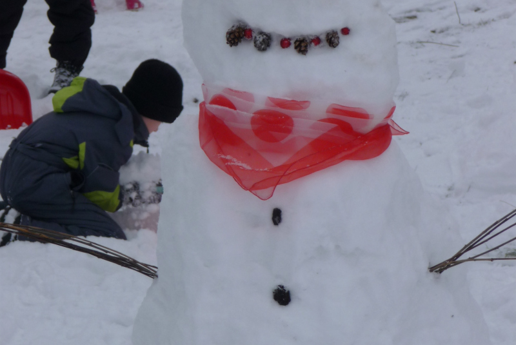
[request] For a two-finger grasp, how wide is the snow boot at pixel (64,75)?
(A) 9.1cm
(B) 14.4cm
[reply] A
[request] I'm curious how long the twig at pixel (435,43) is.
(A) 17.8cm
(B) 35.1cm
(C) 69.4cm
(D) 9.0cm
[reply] A
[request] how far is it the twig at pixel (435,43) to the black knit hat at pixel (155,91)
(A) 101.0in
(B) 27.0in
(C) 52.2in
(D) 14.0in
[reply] C
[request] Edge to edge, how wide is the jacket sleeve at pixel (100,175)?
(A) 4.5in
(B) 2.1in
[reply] A
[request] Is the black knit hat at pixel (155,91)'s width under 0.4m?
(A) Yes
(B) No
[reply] A
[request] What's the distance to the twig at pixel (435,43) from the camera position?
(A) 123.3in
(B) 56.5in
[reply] A
